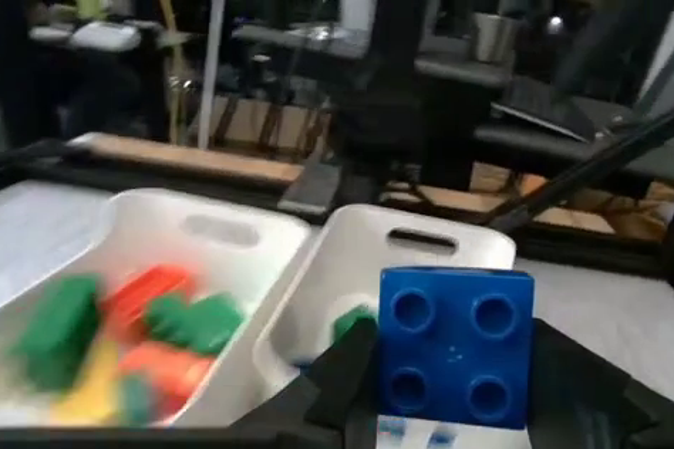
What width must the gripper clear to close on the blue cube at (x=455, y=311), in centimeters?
3.0

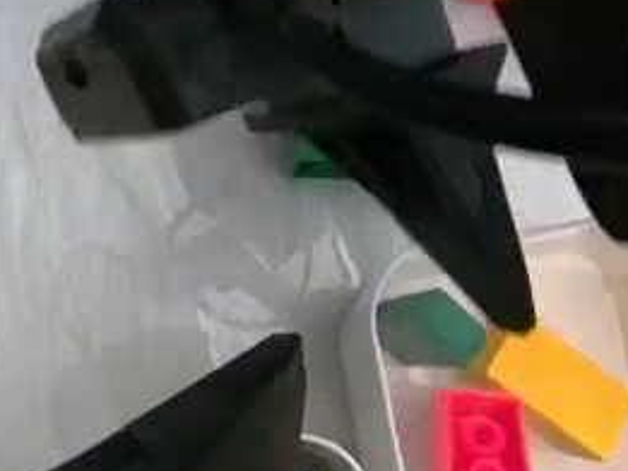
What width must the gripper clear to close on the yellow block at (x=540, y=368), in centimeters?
3.1

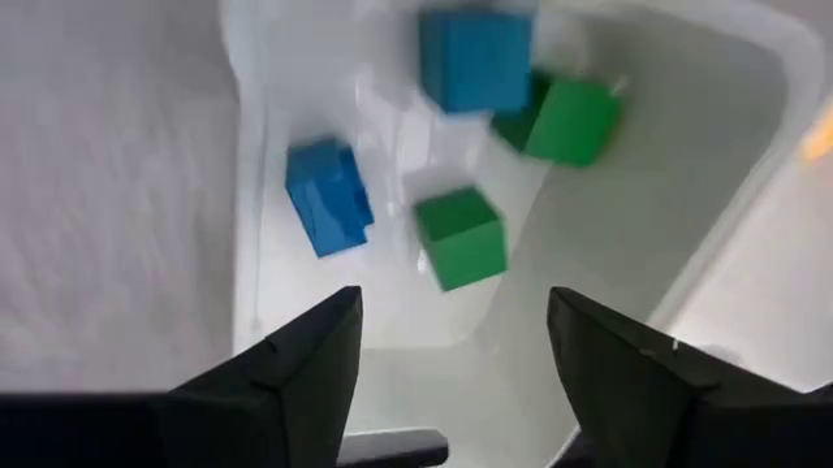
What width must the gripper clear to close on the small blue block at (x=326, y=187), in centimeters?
2.5

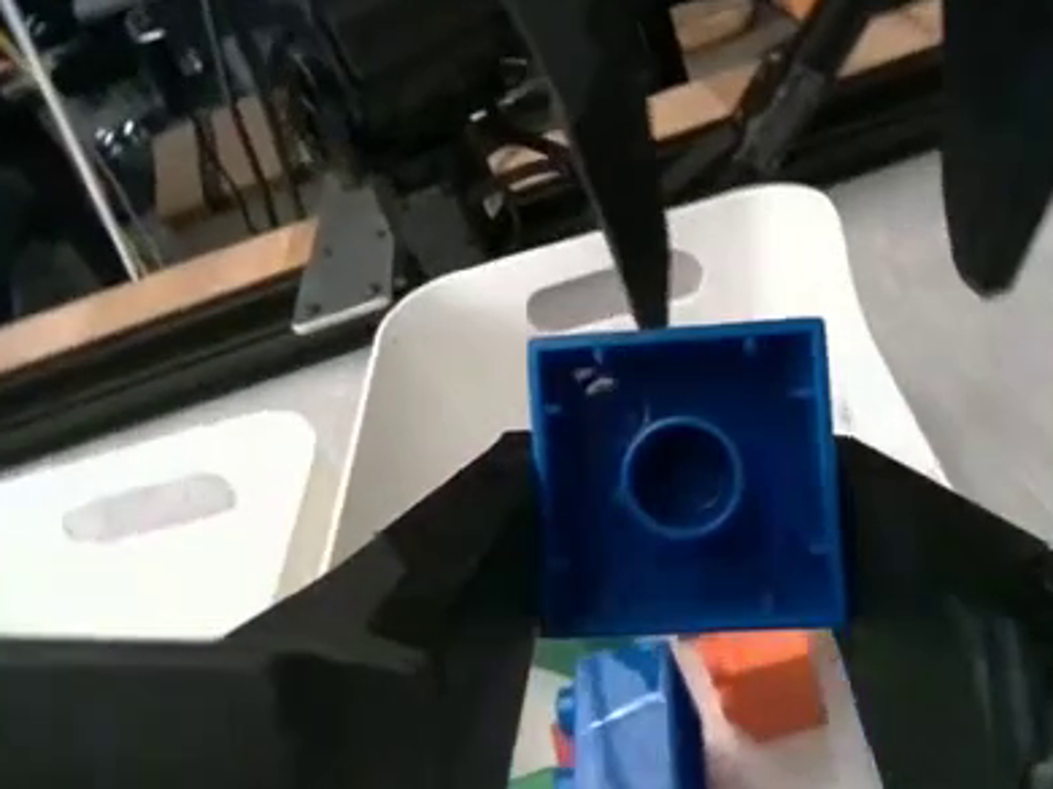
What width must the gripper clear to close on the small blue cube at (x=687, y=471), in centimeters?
3.2

